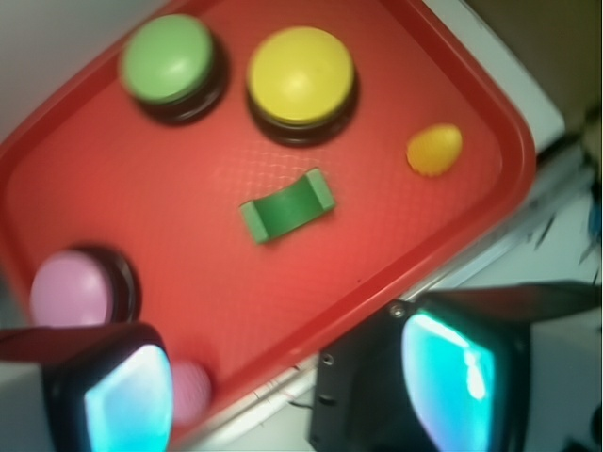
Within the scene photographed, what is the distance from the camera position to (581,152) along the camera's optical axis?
228mm

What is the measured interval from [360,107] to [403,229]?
3.96 inches

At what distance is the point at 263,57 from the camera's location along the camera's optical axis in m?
0.21

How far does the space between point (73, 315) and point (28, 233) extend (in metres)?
0.11

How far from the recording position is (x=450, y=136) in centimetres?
19.2

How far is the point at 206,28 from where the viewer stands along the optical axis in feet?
0.85

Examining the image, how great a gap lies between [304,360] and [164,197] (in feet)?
0.55

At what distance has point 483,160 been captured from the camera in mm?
231

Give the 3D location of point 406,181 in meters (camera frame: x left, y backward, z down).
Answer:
(-0.091, -0.235, -0.038)

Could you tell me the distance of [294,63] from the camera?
209 mm

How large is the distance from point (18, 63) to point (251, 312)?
327 mm

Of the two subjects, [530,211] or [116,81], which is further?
[116,81]

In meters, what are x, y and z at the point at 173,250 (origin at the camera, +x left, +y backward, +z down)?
(0.091, -0.250, 0.016)

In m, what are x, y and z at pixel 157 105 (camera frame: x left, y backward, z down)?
(0.099, -0.235, -0.096)

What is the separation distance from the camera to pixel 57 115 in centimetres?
26.4

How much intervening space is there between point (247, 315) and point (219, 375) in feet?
0.17

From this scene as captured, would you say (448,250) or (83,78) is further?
(83,78)

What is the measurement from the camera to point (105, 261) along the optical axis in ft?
0.77

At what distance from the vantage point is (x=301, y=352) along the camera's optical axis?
8.73 inches

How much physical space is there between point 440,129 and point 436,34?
9.4 cm
